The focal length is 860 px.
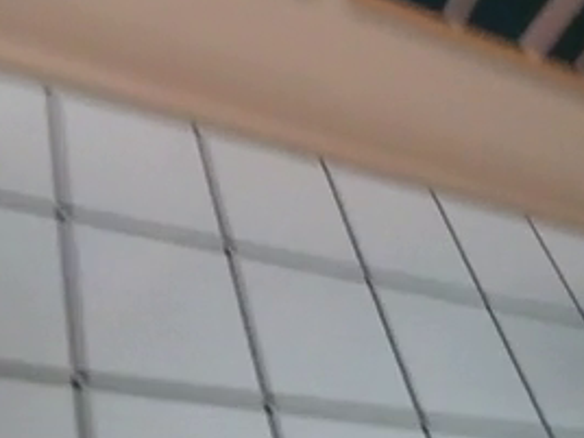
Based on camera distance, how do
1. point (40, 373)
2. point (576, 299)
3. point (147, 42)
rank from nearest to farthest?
point (40, 373) → point (147, 42) → point (576, 299)

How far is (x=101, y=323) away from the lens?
401mm

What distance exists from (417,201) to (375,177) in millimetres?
36

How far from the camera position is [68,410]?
1.179 feet

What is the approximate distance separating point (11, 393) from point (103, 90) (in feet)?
0.766

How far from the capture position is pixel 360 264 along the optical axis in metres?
0.549

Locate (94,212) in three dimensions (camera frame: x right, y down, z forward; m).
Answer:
(-0.105, -0.004, 0.448)

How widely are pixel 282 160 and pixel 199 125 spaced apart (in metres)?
0.062

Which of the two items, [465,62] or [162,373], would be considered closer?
[162,373]

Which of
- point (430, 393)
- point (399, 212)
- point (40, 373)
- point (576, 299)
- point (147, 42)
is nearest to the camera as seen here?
point (40, 373)

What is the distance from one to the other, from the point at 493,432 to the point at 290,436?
14.6cm

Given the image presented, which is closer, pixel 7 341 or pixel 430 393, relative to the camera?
pixel 7 341

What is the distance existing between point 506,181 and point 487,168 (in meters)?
0.025

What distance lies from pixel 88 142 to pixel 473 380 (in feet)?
0.878

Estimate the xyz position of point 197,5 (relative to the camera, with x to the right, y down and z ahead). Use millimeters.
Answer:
(-59, -131, 526)

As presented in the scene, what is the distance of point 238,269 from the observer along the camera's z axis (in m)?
0.483

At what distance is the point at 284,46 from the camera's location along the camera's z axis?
0.567 m

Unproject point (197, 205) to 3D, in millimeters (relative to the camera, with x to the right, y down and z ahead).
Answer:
(-56, -8, 500)

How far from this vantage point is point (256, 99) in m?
0.592

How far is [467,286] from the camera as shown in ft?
1.967

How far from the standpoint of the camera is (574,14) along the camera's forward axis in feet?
2.010

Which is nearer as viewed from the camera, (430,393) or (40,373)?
(40,373)

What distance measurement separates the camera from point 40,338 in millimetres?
375
